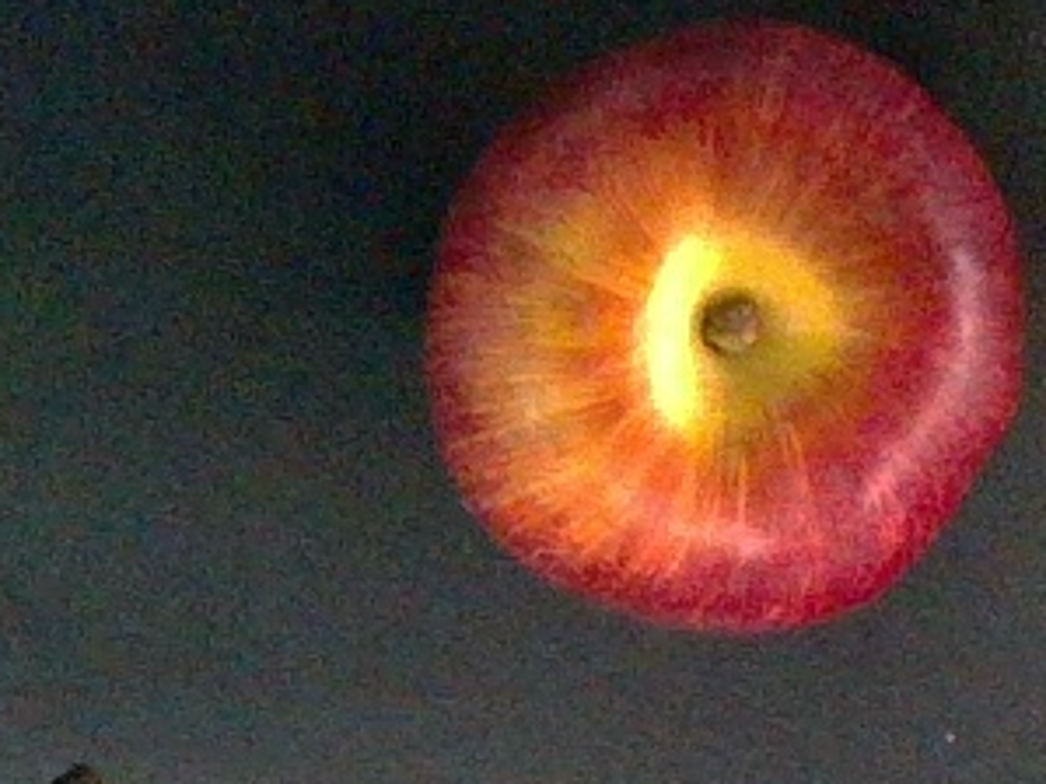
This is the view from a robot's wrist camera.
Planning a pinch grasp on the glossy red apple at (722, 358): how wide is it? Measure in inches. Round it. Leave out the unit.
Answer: 3
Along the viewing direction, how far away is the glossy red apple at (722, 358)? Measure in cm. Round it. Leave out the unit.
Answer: 17
